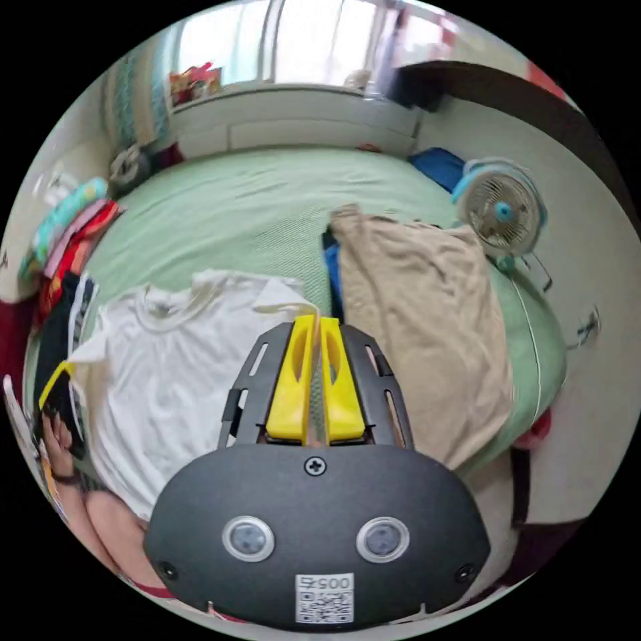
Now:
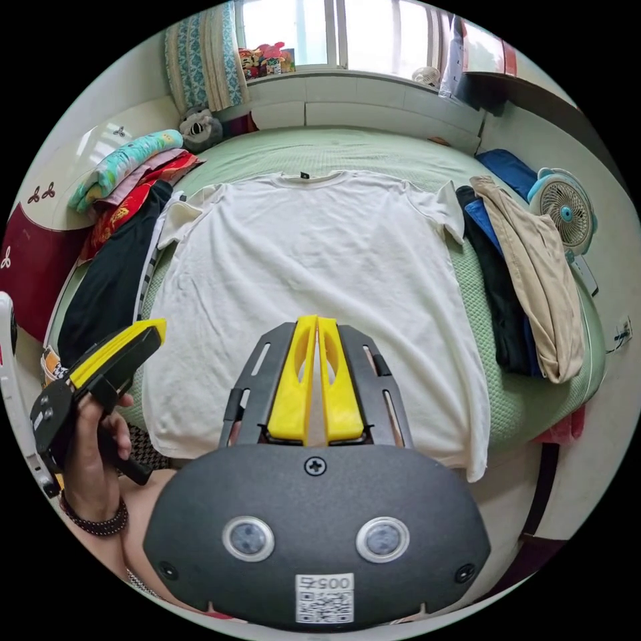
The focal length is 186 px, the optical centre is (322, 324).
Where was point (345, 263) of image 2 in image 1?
[186, 358]
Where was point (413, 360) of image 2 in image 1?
hidden
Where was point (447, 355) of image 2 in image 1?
hidden
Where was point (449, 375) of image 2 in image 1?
hidden
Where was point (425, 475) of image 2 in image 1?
on the gripper
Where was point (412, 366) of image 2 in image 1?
hidden
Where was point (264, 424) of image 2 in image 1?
on the gripper
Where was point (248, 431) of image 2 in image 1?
on the gripper
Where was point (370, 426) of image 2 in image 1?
on the gripper
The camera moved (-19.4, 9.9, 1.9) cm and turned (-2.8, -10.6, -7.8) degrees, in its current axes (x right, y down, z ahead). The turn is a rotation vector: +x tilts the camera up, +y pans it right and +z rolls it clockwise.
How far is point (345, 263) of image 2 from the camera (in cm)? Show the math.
Match in image 1: (186, 358)
Lens distortion: too large to triangulate
Depth: about 25.1 cm
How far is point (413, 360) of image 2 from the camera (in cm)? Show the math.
Match in image 1: hidden, so can't triangulate
Depth: about 19.3 cm
